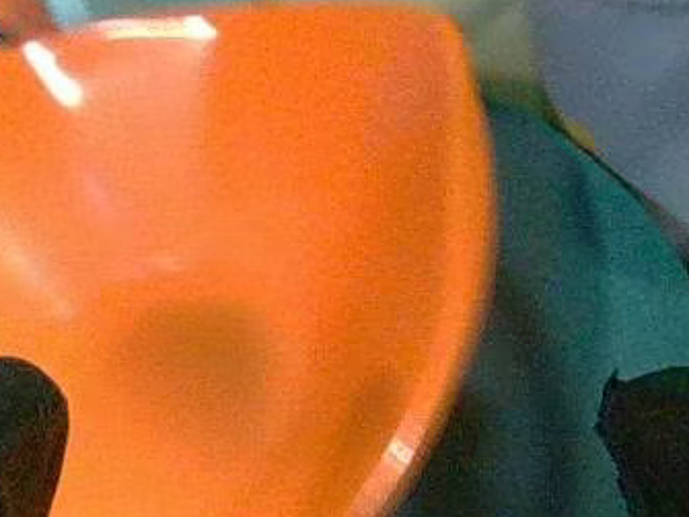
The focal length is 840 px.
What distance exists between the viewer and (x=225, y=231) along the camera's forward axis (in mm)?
210

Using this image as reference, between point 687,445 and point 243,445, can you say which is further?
point 243,445

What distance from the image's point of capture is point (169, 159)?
0.21 meters

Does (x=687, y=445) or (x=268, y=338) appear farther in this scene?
(x=268, y=338)

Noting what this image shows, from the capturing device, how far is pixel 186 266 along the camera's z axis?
21.5cm

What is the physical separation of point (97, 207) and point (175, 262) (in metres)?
0.03

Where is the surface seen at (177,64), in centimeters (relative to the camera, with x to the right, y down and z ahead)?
(-4.2, -4.8, 20.7)

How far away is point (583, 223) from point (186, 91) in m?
0.10

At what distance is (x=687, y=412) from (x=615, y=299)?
0.255ft

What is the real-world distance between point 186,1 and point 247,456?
18.0 cm

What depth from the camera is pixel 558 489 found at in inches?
5.73

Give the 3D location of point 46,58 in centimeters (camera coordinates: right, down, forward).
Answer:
(-8.0, -5.3, 21.9)

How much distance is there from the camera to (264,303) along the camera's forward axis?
201 mm

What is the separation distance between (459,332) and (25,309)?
14.2 centimetres

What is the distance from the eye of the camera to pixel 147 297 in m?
0.22

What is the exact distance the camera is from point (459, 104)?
15.4 centimetres

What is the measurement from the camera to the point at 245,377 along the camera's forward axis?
192 millimetres

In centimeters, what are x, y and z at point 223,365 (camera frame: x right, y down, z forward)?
(-2.9, 2.6, 19.7)

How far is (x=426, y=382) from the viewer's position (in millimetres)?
123

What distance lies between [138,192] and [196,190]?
1.8cm
